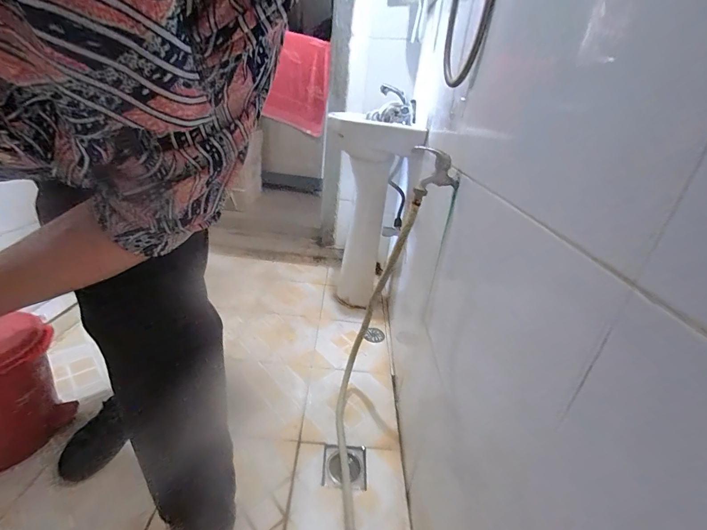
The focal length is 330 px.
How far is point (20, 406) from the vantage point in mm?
640

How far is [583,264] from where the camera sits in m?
0.30

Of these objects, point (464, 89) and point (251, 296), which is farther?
point (251, 296)

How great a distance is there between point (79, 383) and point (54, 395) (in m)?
0.19

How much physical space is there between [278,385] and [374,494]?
371mm

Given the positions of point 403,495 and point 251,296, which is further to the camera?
point 251,296

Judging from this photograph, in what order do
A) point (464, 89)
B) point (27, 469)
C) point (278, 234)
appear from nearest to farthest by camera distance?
point (464, 89) → point (27, 469) → point (278, 234)

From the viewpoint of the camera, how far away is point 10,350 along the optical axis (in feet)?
2.06

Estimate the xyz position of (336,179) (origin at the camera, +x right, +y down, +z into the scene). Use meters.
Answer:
(-0.073, -0.371, 1.451)

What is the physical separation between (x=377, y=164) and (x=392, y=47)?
41.5 centimetres

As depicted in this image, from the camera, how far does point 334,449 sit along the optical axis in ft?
2.69

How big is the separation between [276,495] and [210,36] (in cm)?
82.2

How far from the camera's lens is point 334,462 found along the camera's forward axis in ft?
2.60

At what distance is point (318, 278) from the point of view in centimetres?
147.1

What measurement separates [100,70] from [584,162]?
31.5 cm

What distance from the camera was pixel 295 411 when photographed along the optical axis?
896mm

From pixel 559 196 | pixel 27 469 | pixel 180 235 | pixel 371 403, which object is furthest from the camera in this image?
pixel 371 403

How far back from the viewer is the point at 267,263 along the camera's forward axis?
1471mm

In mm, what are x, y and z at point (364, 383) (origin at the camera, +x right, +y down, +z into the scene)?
(33, 361, 1012)

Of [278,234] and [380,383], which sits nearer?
[380,383]

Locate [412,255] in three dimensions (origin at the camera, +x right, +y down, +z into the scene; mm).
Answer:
(182, -28, 1021)

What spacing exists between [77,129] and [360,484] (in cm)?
82.7

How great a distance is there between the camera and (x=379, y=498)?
0.74 meters
